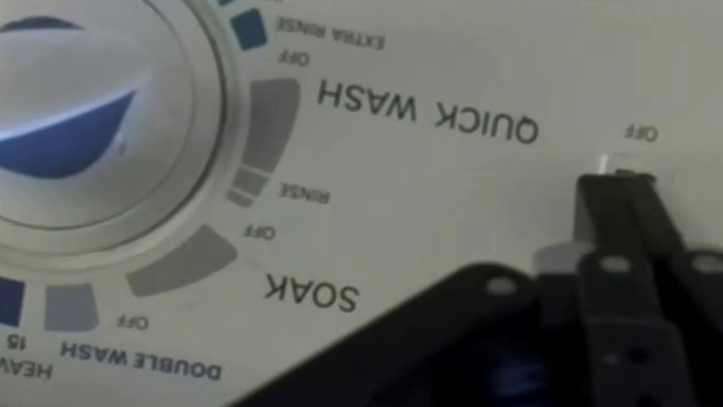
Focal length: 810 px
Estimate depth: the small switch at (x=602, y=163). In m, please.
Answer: Around 0.172m.
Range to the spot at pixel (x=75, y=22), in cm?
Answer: Around 17.0cm.
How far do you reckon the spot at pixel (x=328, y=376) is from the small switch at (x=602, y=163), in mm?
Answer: Around 94mm.
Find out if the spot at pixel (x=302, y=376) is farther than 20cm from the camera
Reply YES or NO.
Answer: NO.
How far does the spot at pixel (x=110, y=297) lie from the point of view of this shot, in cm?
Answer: Around 17.8cm.
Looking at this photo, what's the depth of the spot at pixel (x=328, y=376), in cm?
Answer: Around 10.2cm.
